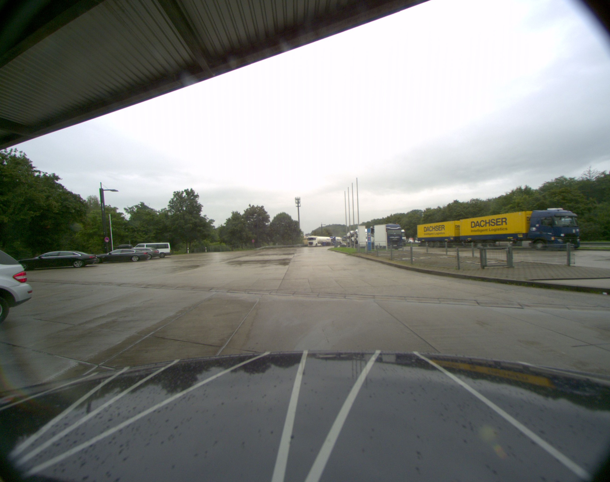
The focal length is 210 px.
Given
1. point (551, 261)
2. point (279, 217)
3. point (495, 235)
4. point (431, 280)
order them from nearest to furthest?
point (431, 280), point (551, 261), point (495, 235), point (279, 217)

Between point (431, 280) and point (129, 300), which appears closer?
point (129, 300)

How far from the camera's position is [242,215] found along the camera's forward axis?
6115 cm

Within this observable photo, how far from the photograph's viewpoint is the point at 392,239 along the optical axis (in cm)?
2996

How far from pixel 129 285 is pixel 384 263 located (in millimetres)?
13362

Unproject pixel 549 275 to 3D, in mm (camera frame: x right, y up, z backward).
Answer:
(8590, -1142, -7554)

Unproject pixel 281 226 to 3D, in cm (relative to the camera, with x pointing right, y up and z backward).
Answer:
(-732, 499, -6367)

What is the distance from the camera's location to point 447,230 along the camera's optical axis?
103 feet

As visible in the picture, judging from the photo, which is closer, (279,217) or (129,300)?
(129,300)

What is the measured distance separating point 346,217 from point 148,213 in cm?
3588

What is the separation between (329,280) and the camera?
893cm

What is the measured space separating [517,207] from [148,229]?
64.9 metres

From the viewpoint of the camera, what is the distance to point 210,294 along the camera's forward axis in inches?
287

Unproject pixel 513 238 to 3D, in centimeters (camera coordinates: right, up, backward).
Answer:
(2205, 57, -2280)

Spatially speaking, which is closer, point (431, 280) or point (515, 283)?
point (515, 283)

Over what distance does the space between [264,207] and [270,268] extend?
5220 centimetres

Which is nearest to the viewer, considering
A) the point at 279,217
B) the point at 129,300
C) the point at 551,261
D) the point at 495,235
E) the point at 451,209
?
the point at 129,300

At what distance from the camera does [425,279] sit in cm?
874

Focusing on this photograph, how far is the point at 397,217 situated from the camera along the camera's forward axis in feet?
255

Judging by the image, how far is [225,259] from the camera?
23264 millimetres

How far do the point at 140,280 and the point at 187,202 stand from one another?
131 ft

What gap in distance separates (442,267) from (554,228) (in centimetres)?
1890

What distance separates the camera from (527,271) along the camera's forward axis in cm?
849
